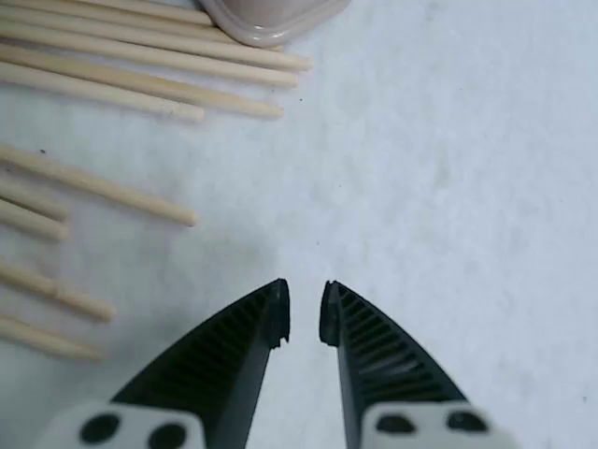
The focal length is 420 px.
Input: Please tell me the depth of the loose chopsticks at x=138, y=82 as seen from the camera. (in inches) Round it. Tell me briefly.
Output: Relative to the camera, the loose chopsticks at x=138, y=82 sits at a depth of 8in.
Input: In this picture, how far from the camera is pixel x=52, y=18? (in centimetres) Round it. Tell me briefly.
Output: Measured from the camera, pixel x=52, y=18 is 19cm away.
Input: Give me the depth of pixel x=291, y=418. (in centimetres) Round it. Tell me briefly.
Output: From the viewpoint of this photo, pixel x=291, y=418 is 20cm away.
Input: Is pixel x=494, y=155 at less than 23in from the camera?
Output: yes
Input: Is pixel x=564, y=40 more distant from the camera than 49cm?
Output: no
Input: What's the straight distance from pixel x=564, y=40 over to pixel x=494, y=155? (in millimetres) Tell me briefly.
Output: The distance from pixel x=564, y=40 to pixel x=494, y=155 is 115mm.
